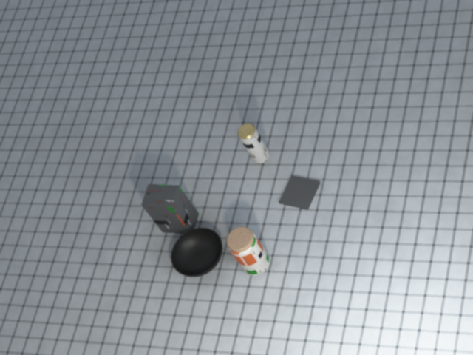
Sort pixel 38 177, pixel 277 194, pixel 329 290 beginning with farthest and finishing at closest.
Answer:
pixel 38 177 > pixel 277 194 > pixel 329 290

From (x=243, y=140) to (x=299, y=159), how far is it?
0.17m

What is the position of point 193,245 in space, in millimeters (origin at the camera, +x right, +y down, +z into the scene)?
(-120, 190, 3407)

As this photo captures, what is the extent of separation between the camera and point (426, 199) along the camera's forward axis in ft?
10.63

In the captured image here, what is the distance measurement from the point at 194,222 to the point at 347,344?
2.012 ft

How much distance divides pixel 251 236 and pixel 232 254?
0.249ft

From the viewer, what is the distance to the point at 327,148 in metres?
3.44

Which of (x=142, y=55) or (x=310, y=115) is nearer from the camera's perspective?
(x=310, y=115)

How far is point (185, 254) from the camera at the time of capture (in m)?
3.40

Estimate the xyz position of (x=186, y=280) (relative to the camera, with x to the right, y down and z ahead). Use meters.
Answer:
(-0.137, 0.282, 3.364)

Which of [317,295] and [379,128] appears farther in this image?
[379,128]

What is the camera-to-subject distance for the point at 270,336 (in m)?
3.18

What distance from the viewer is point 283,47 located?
145.90 inches

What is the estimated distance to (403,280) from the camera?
3131 millimetres

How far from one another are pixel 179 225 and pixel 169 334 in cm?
31.4

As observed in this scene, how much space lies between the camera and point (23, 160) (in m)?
3.83

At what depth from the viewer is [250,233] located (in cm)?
320.2
